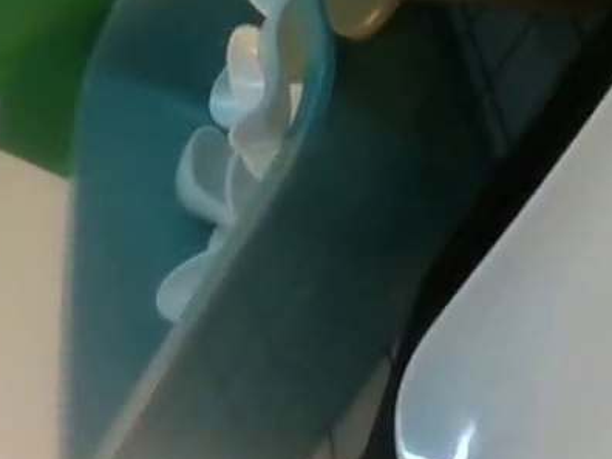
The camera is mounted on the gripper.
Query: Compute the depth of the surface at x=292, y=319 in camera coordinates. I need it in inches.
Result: The surface at x=292, y=319 sits about 19.7 inches away.
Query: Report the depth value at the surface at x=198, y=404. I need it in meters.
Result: Close to 0.520 meters.
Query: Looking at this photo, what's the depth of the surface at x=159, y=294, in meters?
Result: 0.639 meters, roughly.
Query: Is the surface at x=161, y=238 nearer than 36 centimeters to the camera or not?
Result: nope
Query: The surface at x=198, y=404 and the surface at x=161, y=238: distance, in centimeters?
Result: It comes to 16.0 centimeters.
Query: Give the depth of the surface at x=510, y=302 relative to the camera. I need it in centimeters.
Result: Around 43.2 centimeters.
